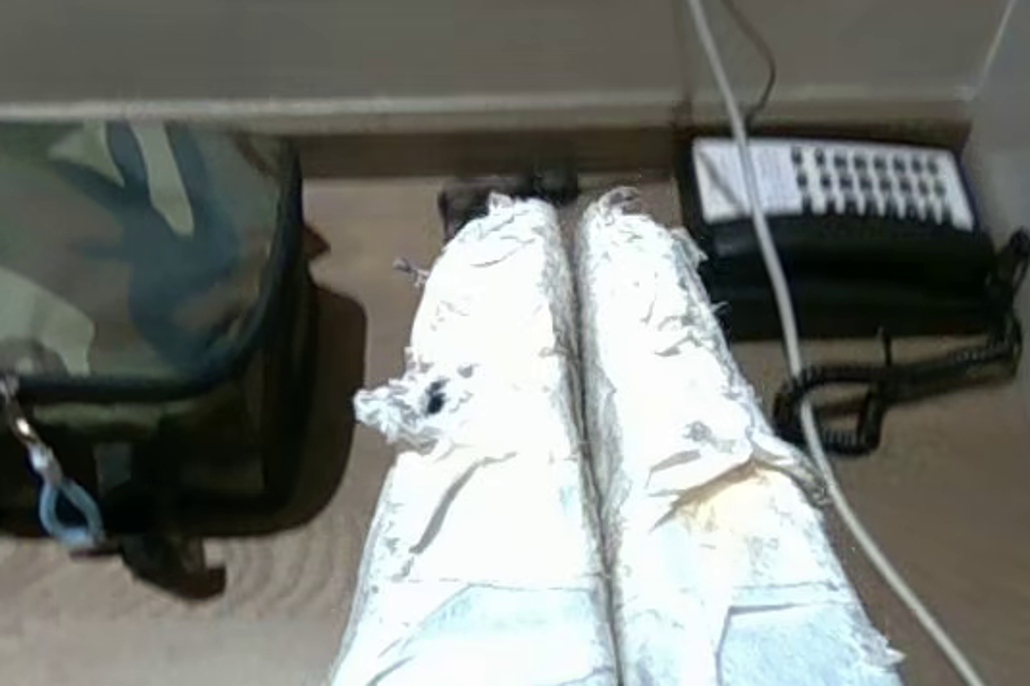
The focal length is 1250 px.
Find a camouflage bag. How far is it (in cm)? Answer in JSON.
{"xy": [14, 322], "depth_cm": 70.3}
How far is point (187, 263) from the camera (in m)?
0.733
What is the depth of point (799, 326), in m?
0.871
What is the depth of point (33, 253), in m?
0.727
